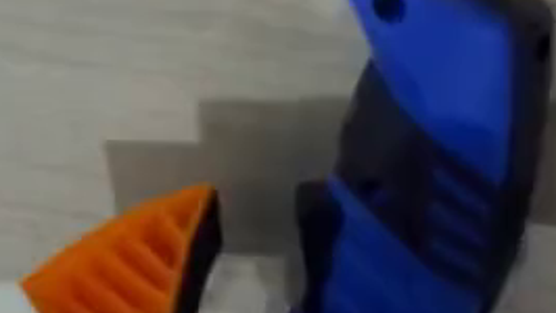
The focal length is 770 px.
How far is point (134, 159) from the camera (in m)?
0.209
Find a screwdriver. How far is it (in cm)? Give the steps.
Pixel: (417, 241)
Edge pixels: (295, 203), (517, 256)
Apparent size = √((517 - 295)² + (256 - 203)²) = 228 px
Real size ≈ 5.6 cm
Depth = focal length × real size / apparent size = 770 × 5.6 / 228 = 18.9 cm
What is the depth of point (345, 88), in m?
0.199
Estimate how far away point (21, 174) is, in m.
0.212
